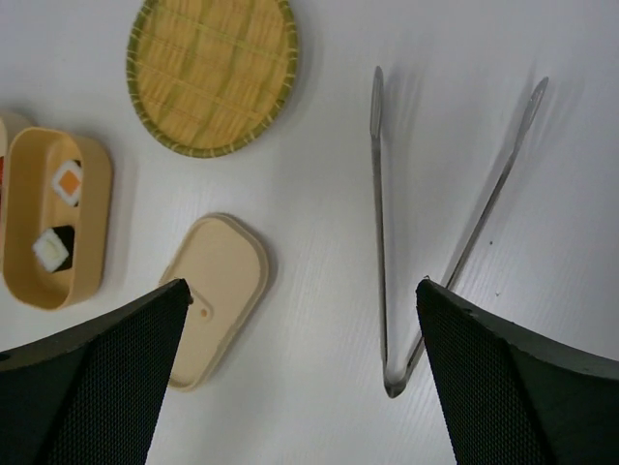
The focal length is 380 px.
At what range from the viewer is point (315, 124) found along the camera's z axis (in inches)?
13.47

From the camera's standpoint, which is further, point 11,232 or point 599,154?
point 11,232

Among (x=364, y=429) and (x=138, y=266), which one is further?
(x=138, y=266)

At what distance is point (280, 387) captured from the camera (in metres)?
0.371

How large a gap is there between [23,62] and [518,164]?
21.01 inches

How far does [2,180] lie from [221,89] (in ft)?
0.904

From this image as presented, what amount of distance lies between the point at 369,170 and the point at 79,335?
27.7 centimetres

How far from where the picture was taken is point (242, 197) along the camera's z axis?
368 mm

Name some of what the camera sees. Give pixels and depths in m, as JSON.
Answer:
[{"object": "round woven yellow plate", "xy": [213, 73], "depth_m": 0.359}]

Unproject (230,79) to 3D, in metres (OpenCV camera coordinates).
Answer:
(-0.074, -0.146, 0.353)

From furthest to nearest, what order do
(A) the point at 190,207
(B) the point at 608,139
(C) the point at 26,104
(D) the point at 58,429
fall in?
(C) the point at 26,104 > (A) the point at 190,207 > (B) the point at 608,139 > (D) the point at 58,429

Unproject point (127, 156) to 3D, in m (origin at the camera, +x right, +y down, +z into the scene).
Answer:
(-0.195, -0.085, 0.403)

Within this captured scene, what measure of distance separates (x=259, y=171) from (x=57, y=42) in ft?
0.936

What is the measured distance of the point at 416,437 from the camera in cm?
33.7

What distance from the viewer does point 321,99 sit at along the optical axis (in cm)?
33.9

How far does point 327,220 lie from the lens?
0.346 m

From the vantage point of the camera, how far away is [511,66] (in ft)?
0.964

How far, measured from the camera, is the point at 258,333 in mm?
374
